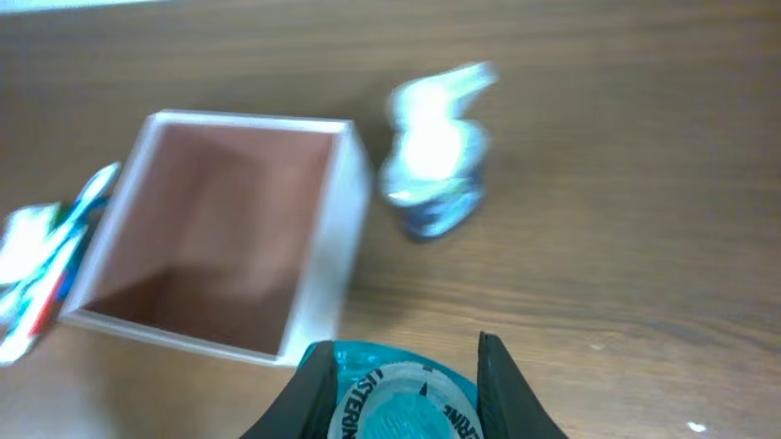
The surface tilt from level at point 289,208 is 1 deg.
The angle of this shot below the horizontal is 66 deg.
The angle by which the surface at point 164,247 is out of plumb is 4 deg.
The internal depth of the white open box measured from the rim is 9.0cm.
